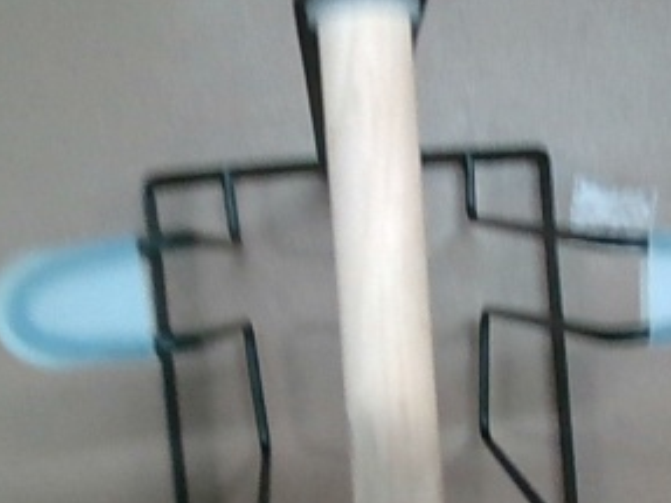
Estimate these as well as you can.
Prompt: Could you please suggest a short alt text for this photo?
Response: Pale wooden rod and black wire frame

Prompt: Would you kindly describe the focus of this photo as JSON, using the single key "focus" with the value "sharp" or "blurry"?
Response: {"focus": "blurry"}

Prompt: What's the camera depth reading for the rod at (377,347) in cm? No need to be exact.
Response: approximately 13cm

Prompt: What's the camera depth reading for the point at (599,302) in cm? No need to be exact.
Response: approximately 31cm

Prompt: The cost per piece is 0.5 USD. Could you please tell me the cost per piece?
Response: 0.5 USD

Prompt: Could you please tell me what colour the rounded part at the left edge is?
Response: Light blue

Prompt: What's nearer the camera in this picture, the point at (365,445) or the point at (431,157)?
Response: the point at (365,445)

